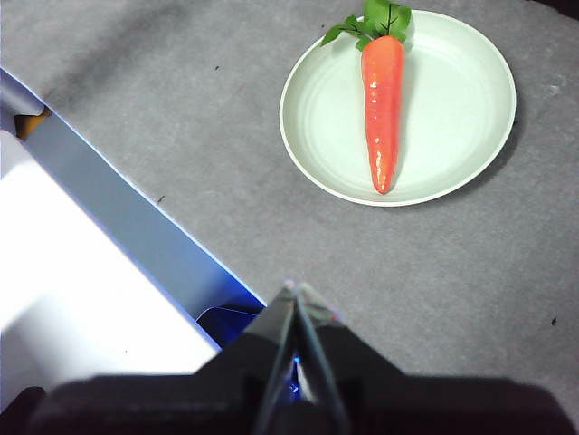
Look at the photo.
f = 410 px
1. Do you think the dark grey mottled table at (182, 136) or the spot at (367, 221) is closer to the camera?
The spot at (367, 221) is nearer.
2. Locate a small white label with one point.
The camera can't see the small white label from here.
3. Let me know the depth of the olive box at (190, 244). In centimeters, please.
I can't see the olive box here.
